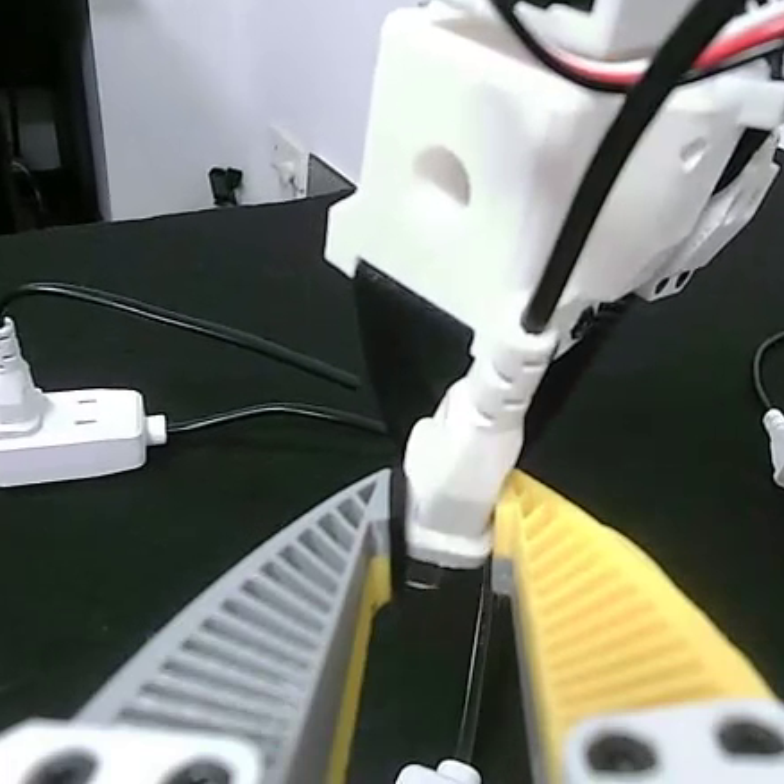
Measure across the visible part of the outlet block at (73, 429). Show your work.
Real size ≈ 3.2 cm
Opposite edges: (69, 390), (80, 477)
Size in the image = √((80 - 69)² + (477 - 390)²) = 88 px
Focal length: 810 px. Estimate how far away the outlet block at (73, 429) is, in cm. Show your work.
Distance from the camera = focal length · real size / size in the image = 810 · 3.2 / 88 = 29.5 cm
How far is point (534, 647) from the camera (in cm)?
9.4
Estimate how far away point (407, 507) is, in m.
0.125
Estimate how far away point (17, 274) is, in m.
0.392
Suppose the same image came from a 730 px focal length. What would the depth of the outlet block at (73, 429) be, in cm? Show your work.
Distance from the camera = focal length · real size / size in the image = 730 · 3.2 / 88 = 26.5 cm
